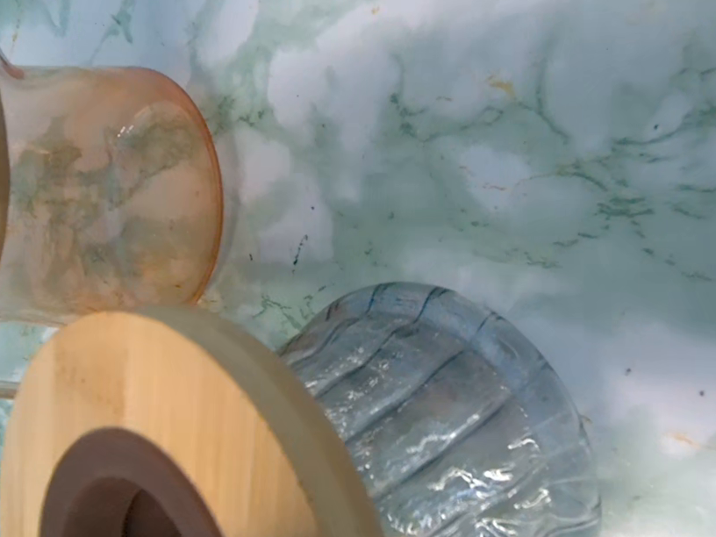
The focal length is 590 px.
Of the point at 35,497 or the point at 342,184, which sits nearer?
the point at 35,497

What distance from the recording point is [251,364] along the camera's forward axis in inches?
3.56

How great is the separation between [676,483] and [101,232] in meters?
0.190

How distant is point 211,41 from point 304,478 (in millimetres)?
208

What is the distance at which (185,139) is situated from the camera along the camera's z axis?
0.734 ft

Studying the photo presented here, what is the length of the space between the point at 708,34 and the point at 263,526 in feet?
0.472

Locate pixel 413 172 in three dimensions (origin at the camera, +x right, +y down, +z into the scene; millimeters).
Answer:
(19, -29, 191)

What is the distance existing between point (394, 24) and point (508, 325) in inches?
3.93

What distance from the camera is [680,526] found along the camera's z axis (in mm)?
147

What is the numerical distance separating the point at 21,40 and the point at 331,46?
0.222 meters

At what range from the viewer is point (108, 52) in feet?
0.947

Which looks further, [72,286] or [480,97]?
[72,286]

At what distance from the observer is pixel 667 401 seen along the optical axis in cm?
14.8

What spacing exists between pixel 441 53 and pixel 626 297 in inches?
3.47

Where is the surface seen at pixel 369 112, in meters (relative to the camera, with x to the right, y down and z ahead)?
(0.005, -0.049, 0.200)

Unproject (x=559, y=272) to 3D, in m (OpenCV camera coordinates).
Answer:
(0.057, 0.001, 0.164)

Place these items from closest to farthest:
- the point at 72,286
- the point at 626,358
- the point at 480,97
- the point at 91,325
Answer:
the point at 91,325 < the point at 626,358 < the point at 480,97 < the point at 72,286

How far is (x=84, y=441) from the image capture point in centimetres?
10.9

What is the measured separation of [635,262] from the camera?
0.152m

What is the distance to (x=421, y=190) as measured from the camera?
0.189 meters

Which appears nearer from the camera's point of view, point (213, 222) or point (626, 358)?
point (626, 358)

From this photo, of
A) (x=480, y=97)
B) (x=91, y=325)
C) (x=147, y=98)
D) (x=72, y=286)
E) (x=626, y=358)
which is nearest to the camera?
(x=91, y=325)

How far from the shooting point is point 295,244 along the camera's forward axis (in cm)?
22.2
